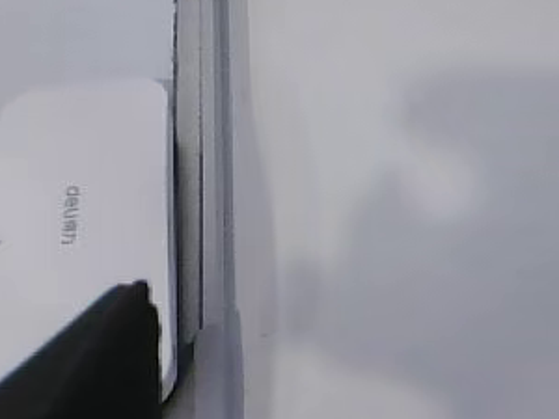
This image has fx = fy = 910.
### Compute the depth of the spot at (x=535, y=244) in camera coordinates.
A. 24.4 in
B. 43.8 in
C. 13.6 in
C

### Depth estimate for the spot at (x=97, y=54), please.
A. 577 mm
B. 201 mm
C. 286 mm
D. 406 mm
D

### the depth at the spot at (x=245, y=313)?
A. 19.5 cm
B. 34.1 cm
B

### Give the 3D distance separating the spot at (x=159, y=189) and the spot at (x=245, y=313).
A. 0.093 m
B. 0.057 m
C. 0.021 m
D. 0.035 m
B

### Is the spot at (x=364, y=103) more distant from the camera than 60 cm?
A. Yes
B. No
B

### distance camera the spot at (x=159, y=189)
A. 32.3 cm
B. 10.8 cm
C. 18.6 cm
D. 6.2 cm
A

